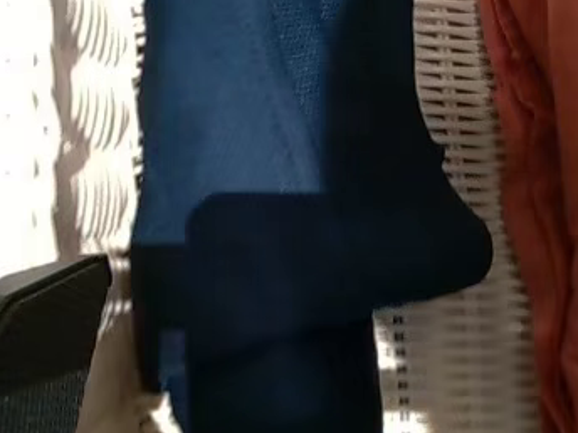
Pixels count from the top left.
Q: Find the real distance, not the image one, between point (407, 42) and point (83, 0).
[A] 3.4 centimetres [B] 5.5 centimetres [C] 9.0 centimetres
A: C
Q: what is distance of point (120, 225) to the camera
[A] 6.2 centimetres [B] 32.7 centimetres [C] 10.7 centimetres [D] 18.7 centimetres
A: D
Q: From point (399, 88), how far is point (120, 225)?
[A] 8.8 centimetres [B] 1.4 centimetres [C] 4.7 centimetres [D] 2.5 centimetres
A: A
Q: what depth is point (399, 88) at
[A] 18.5 centimetres [B] 36.1 centimetres
A: A
Q: What's the distance from my viewpoint to point (106, 430)?
[A] 8.2 centimetres [B] 3.9 centimetres [C] 17.4 centimetres
A: C
Q: Give me the range from the camera to point (83, 0).
[A] 40.8 centimetres [B] 26.8 centimetres [C] 17.6 centimetres
A: C
